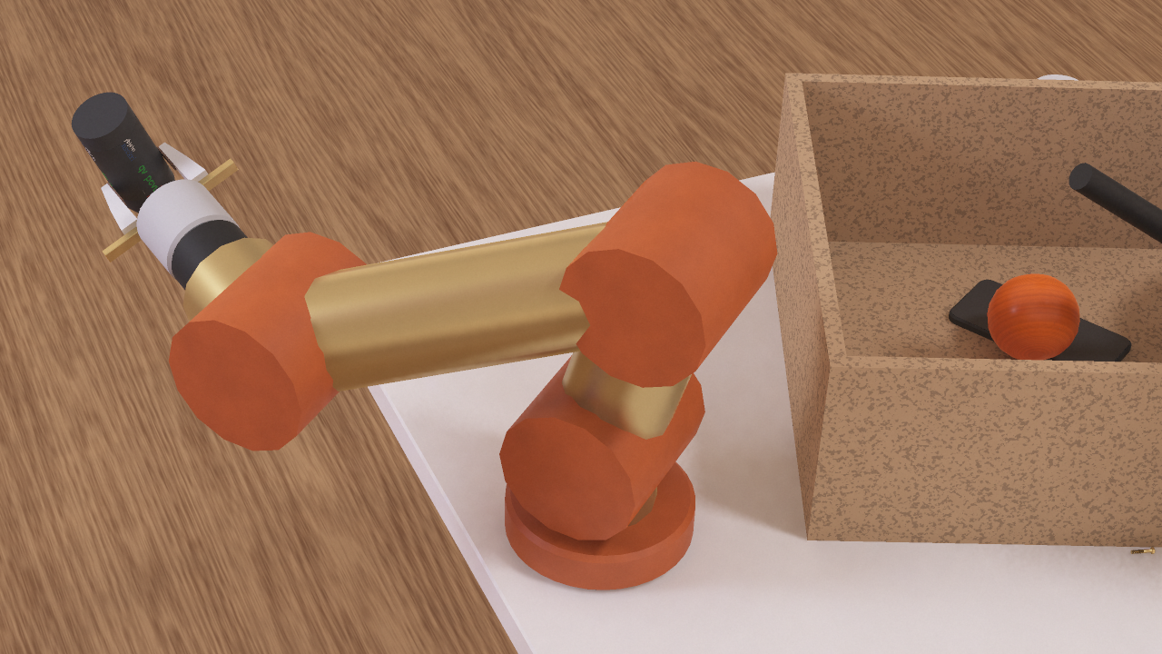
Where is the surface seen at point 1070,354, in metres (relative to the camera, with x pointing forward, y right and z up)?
(1.838, 0.411, -0.023)

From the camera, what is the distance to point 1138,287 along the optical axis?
1930 millimetres

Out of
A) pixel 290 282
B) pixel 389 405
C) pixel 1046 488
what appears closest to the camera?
pixel 290 282

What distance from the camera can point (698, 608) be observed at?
160.4 cm

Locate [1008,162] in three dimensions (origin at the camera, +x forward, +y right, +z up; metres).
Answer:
(1.918, 0.374, 0.144)

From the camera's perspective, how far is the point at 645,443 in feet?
5.11

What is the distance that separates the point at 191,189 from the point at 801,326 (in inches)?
19.15

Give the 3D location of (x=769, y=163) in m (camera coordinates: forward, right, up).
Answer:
(3.247, 0.280, 0.243)

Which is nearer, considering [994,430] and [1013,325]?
[994,430]

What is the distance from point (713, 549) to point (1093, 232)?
53.9cm

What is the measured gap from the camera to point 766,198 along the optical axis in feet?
6.64

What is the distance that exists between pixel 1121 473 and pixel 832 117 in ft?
1.42

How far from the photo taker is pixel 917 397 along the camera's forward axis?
157.8 cm

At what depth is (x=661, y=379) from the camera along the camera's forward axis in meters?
1.47

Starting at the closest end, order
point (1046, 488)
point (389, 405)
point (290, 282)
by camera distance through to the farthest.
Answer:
point (290, 282) < point (1046, 488) < point (389, 405)

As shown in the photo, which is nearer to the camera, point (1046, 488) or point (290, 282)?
point (290, 282)

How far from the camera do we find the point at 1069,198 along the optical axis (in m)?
1.94

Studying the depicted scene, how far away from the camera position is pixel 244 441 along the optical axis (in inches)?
60.65

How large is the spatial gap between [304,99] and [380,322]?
1.90 meters

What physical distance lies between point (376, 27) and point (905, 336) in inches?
72.05

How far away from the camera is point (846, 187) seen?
6.343 ft

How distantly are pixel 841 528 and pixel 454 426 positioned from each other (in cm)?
32.3
